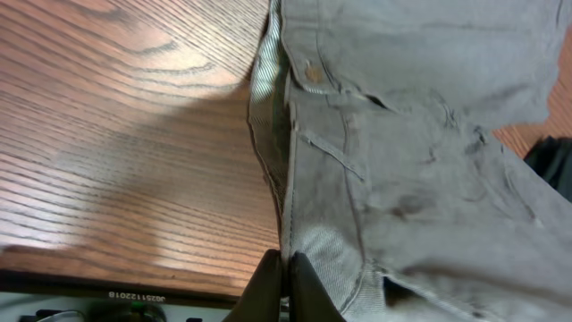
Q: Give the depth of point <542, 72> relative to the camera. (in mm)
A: 427 mm.
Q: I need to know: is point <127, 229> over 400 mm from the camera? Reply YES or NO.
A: NO.
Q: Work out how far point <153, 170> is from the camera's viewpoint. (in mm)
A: 236 mm.
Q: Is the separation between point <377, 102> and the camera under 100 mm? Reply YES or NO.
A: NO.
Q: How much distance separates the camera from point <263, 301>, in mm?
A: 61 mm.
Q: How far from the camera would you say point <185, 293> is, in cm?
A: 28.5 cm.
